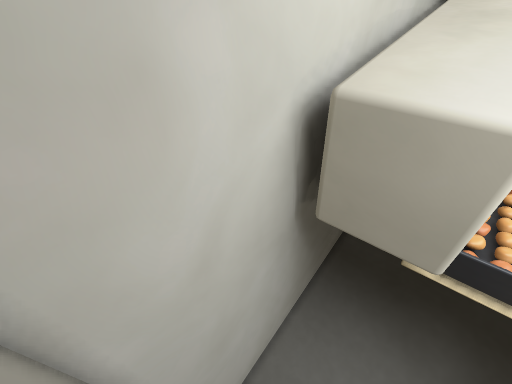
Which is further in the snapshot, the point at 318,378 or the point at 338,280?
the point at 338,280

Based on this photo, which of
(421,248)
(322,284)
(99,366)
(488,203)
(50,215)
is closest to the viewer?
(50,215)

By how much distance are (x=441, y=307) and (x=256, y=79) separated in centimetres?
157.9

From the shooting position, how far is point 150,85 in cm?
30.6

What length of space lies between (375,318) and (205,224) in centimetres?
127.8

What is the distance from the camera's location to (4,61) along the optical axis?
0.672 ft

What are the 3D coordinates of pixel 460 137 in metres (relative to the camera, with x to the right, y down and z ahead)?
(0.333, -0.089, 0.419)

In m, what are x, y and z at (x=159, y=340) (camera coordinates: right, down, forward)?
(-0.198, 0.304, 0.527)

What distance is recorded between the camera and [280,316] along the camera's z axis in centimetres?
128.9

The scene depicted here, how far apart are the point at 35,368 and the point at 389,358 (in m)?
1.407

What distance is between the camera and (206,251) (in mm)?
538

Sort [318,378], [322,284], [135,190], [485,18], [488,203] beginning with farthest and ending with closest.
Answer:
[322,284], [318,378], [485,18], [488,203], [135,190]

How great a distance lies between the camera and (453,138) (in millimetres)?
426

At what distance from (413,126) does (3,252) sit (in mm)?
590

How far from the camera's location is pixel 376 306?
1.402 m

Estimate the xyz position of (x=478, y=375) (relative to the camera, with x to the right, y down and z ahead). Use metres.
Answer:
(0.997, 0.822, 1.155)

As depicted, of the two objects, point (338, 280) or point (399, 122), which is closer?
point (399, 122)

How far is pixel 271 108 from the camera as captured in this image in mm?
524

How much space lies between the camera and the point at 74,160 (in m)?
0.273

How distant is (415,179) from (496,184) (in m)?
0.117

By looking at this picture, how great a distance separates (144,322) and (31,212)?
0.301 metres

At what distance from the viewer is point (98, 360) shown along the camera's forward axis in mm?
413

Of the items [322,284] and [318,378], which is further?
[322,284]
